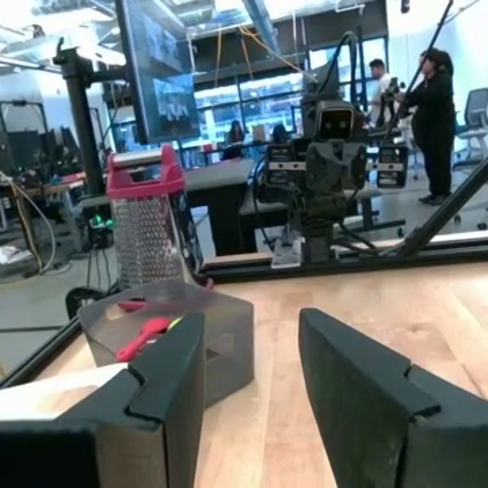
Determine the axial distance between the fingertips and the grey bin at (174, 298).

398 millimeters.

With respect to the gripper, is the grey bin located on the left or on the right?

Left.

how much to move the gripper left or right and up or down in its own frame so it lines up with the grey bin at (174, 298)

53 millimeters left and 190 millimeters down.

